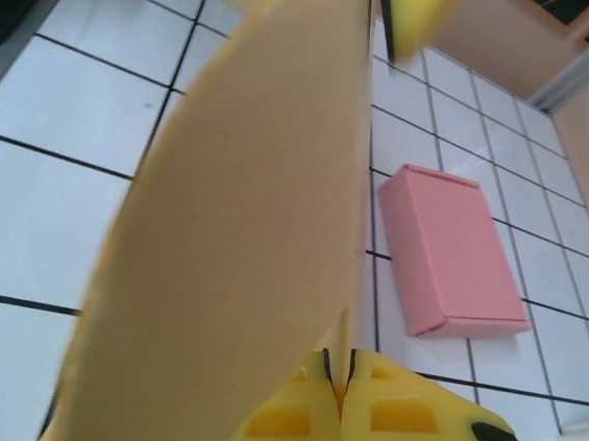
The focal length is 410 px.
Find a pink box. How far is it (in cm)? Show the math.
Pixel: (451, 271)
Opposite edges: (426, 169), (471, 337)
Apparent size = sqrt((471 - 426)^2 + (337 - 169)^2) = 174 px
True size: about 15.8 cm
Depth = focal length * true size / apparent size = 410 * 15.8 / 174 = 37.2 cm
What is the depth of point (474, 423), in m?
0.062
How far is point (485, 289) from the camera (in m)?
0.353
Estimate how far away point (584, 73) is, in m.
0.729
